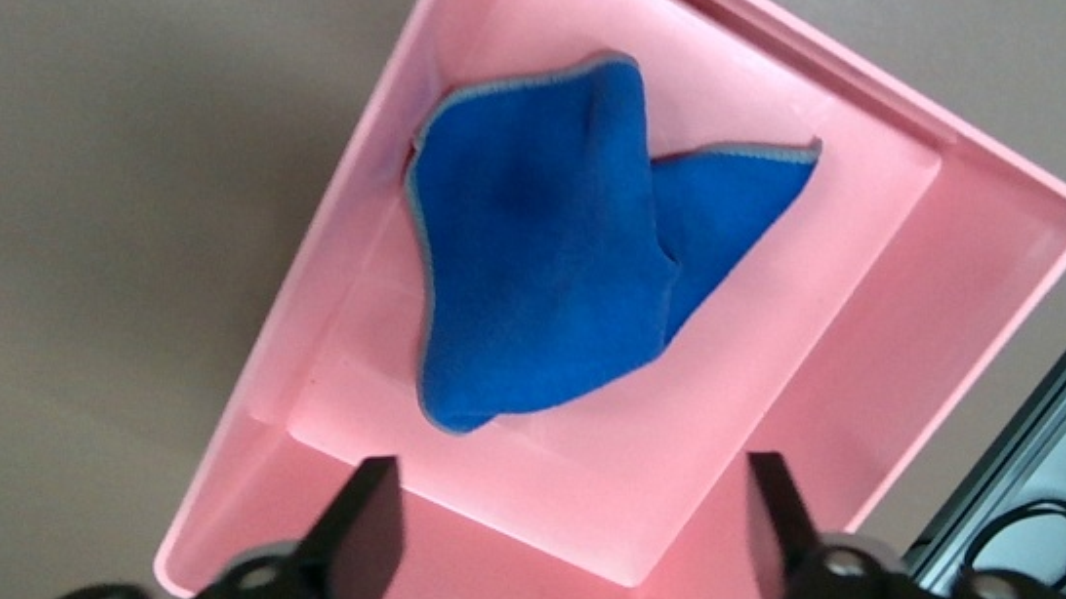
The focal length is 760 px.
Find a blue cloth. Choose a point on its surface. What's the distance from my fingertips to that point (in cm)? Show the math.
Where the fingertips would meet: pixel (575, 477), depth ≈ 16.4 cm
Blue cloth: pixel (571, 248), depth ≈ 32.2 cm
Forward = object depth - fingertip depth = 32.2 - 16.4 = 15.8 cm
Right of the fingertips ≈ -1.2 cm
Down from the fingertips ≈ -4.0 cm
Straight-line distance = sqrt(forward^2 + right^2 + down^2) = sqrt(15.8^2 + (-1.2)^2 + (-4.0)^2) = 16.3 cm
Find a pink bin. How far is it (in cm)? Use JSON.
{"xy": [578, 529], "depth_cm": 42.1}
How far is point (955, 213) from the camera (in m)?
0.34
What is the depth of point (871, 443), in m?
0.32
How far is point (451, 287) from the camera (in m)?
0.36
